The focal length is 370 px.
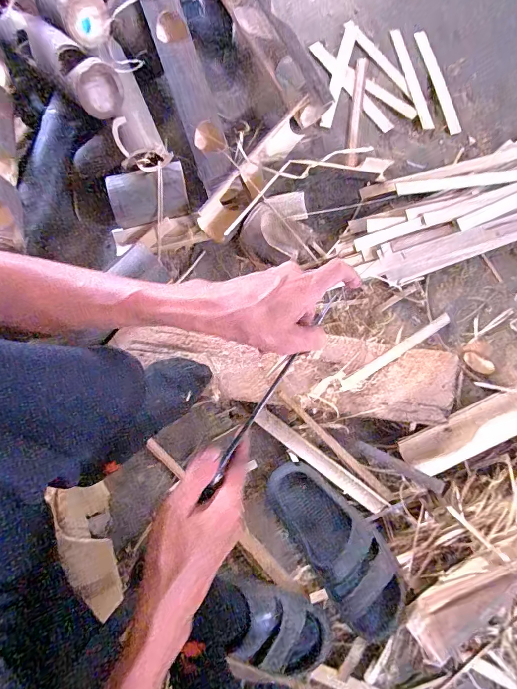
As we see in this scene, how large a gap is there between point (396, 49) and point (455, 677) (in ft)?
3.55

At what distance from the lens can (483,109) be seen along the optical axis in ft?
2.37

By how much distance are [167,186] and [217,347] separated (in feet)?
0.94

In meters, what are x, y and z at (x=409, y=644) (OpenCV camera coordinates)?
(0.213, 0.423, 0.526)

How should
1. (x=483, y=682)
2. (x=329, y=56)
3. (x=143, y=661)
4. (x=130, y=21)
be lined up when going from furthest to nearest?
1. (x=329, y=56)
2. (x=130, y=21)
3. (x=483, y=682)
4. (x=143, y=661)

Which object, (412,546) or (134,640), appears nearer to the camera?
(134,640)

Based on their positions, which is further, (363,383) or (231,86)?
(231,86)

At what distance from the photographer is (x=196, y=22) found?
2.198 ft

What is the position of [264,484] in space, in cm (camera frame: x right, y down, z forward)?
(0.9, 22.4, 59.9)

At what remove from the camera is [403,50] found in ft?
2.44

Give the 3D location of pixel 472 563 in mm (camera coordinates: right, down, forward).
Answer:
(293, 299, 510)

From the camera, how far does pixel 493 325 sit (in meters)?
0.64

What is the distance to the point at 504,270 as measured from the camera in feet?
2.15

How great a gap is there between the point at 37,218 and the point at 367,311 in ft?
1.94

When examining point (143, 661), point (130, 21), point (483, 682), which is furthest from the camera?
point (130, 21)

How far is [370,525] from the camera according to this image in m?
0.57

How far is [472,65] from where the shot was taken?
74.4cm

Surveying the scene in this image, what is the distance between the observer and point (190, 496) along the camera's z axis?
0.31m

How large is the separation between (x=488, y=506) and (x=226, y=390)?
0.41 metres

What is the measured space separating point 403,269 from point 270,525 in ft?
1.56

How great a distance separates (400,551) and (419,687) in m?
0.18

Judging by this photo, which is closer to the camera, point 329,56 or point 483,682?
point 483,682

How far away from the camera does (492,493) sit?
1.778ft
